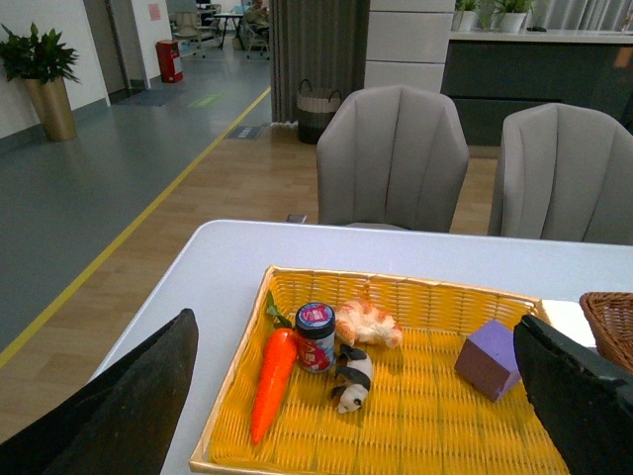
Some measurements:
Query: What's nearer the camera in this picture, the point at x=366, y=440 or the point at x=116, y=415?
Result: point at x=116, y=415
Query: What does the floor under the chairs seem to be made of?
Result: It seems to be made of wood or wood-look planks.
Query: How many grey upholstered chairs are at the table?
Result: There are two grey upholstered chairs.
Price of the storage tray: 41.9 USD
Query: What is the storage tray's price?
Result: 41.9 USD
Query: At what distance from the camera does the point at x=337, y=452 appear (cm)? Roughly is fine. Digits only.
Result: 40
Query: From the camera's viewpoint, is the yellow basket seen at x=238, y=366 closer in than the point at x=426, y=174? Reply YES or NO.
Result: YES.
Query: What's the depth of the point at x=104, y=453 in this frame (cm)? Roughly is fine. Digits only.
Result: 6
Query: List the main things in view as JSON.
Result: ["carrot", "jar", "croissant", "panda toy", "purple block", "yellow basket", "brown basket", "table", "chairs", "potted plants", "fire extinguisher box", "curtain", "gripper jaws"]
